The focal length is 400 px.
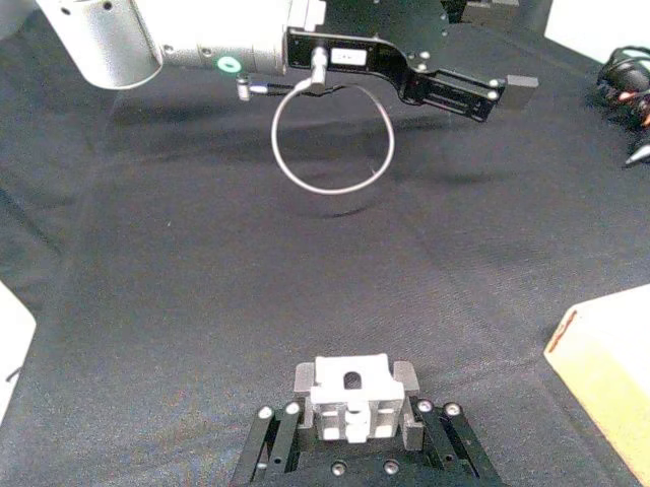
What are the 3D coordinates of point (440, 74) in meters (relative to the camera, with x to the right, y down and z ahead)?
(0.066, -0.097, 0.227)

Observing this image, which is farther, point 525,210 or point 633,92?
point 633,92

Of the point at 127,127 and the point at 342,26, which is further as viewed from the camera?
the point at 127,127

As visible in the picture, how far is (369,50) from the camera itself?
235 mm

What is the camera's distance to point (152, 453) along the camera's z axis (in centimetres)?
17.6

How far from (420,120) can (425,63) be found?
178mm

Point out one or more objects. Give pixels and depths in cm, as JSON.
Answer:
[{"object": "angle iron", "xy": [350, 391], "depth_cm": 14.1}]

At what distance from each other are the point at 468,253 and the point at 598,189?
5.44 inches

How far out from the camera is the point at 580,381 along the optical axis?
185mm

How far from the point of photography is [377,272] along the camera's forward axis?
252 millimetres

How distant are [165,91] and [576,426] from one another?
48.6 cm

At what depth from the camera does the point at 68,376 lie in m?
0.20

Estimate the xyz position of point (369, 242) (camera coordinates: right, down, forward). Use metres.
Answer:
(0.030, -0.001, 0.272)

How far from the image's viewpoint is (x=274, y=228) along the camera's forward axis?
0.933 ft

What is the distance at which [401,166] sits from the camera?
337 mm

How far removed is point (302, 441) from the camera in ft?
0.44

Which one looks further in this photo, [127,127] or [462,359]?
[127,127]

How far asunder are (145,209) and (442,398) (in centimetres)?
24.4
